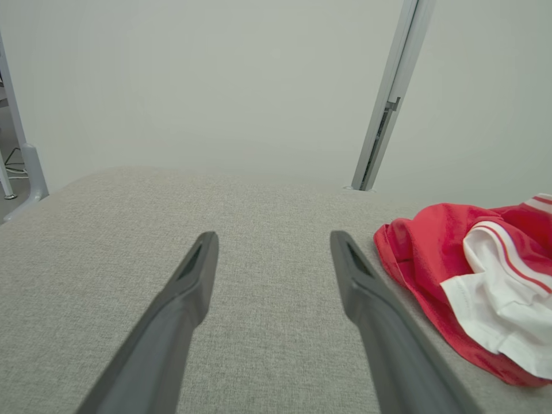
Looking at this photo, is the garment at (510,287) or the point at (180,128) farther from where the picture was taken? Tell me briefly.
The point at (180,128), I'd say.
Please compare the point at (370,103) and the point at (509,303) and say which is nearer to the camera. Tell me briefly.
I'd say the point at (509,303).
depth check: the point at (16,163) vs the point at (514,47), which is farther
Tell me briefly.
The point at (16,163), it's more distant.
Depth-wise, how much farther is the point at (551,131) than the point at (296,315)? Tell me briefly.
21.3 inches farther.
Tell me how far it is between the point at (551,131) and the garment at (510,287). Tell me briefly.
I get 34.0 inches.
